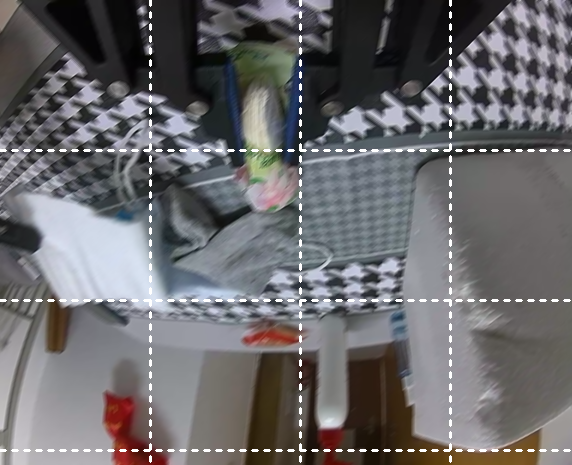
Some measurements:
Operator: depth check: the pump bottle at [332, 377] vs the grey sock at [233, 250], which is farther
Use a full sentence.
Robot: Comparing the grey sock at [233, 250] and the pump bottle at [332, 377], the more distant object is the pump bottle.
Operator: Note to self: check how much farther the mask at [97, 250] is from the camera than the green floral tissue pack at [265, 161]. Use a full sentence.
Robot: Relative to the camera, the mask at [97, 250] is deeper than the green floral tissue pack at [265, 161] by 3.4 centimeters.
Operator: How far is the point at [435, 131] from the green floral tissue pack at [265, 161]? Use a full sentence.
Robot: The distance from the point at [435, 131] to the green floral tissue pack at [265, 161] is 10.7 centimeters.
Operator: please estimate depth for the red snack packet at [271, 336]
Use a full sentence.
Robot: Relative to the camera, the red snack packet at [271, 336] sits at a depth of 33.7 centimeters.
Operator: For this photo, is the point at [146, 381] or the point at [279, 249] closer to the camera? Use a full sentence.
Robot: The point at [146, 381] and the point at [279, 249] differ in depth, and the closer of them is the point at [279, 249].
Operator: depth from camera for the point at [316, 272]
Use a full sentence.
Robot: The point at [316, 272] lies at roughly 24.7 centimeters from the camera.
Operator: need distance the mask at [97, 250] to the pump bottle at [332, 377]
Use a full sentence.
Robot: Going straight from the mask at [97, 250] to the pump bottle at [332, 377] covers 26.7 centimeters.
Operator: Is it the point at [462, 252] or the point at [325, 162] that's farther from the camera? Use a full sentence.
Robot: Between the point at [462, 252] and the point at [325, 162], the one lying at greater depth is the point at [325, 162].
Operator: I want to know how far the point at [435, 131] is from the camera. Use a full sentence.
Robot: From where the picture was taken, the point at [435, 131] is about 13.1 centimeters away.
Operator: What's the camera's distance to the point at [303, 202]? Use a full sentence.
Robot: Along the camera's viewing axis, the point at [303, 202] is 18.0 centimeters out.
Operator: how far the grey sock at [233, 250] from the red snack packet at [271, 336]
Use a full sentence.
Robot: As the crow flies, the grey sock at [233, 250] to the red snack packet at [271, 336] is 19.6 centimeters.
